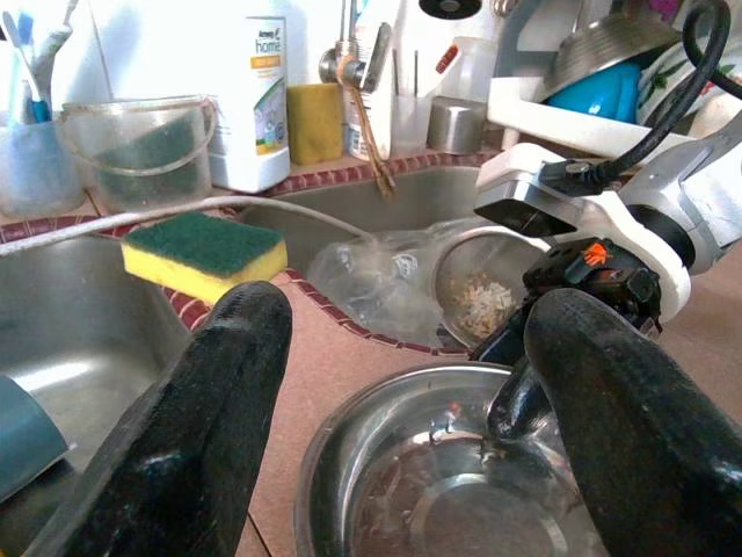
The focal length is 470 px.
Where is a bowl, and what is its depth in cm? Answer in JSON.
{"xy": [406, 476], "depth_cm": 19.5}
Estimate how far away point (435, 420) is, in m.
0.211
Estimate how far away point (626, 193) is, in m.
0.245
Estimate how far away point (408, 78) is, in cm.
64.4
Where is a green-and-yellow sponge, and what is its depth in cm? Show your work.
Position in the image: (197, 254)
Opposite edges: (122, 240), (273, 274)
Apparent span = sqrt((273 - 122)^2 + (274 - 240)^2) = 155 px
Actual span: about 10.6 cm
Depth = focal length * actual span / apparent span = 470 * 10.6 / 155 = 32.1 cm
